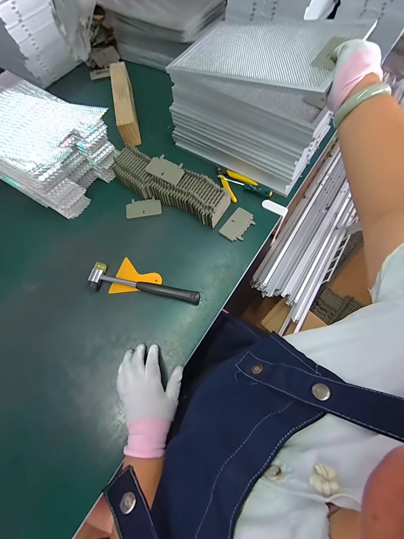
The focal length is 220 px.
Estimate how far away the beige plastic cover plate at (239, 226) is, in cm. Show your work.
Edges: (249, 212), (227, 239)
True size ~ 8.2 cm
Apparent size = sqrt((249 - 227)**2 + (239 - 212)**2) = 35 px
Depth = focal length * true size / apparent size = 220 * 8.2 / 35 = 51.5 cm
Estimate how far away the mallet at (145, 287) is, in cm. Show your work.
Edges: (90, 273), (197, 305)
True size ~ 23.7 cm
Apparent size = sqrt((197 - 90)**2 + (305 - 273)**2) = 112 px
Depth = focal length * true size / apparent size = 220 * 23.7 / 112 = 46.6 cm
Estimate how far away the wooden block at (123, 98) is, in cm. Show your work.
Edges: (117, 62), (132, 146)
True size ~ 24.6 cm
Apparent size = sqrt((132 - 117)**2 + (146 - 62)**2) = 85 px
Depth = focal length * true size / apparent size = 220 * 24.6 / 85 = 63.7 cm
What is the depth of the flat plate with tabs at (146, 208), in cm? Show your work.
Edges: (125, 210), (161, 205)
True size ~ 9.0 cm
Apparent size = sqrt((161 - 125)**2 + (210 - 205)**2) = 36 px
Depth = focal length * true size / apparent size = 220 * 9.0 / 36 = 55.0 cm
